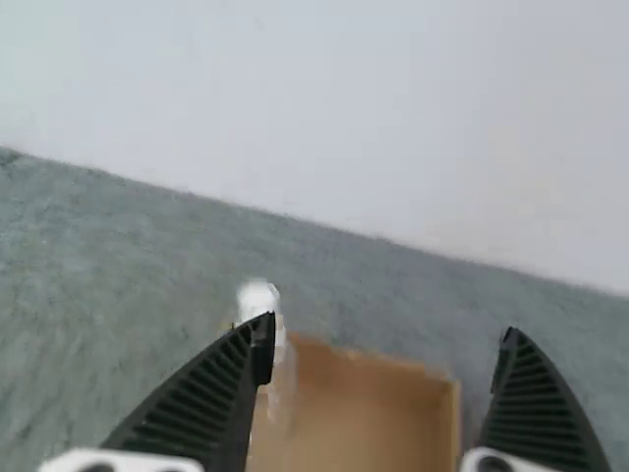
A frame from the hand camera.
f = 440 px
(1) Depth of the spot at <245, 36> from the viewer? (Unit: inches) Just the number.
Solution: 16.9
(2) distance camera the spot at <596, 257>
(Unit: inches) Just the number.
Solution: 20.3
(3) Check which of the spot at <68, 366> and the spot at <178, 215> is farther from the camera.
Solution: spot at <178, 215>
(4) Say the depth of the spot at <21, 345>. (Unit: inches) Just the number.
Solution: 15.8
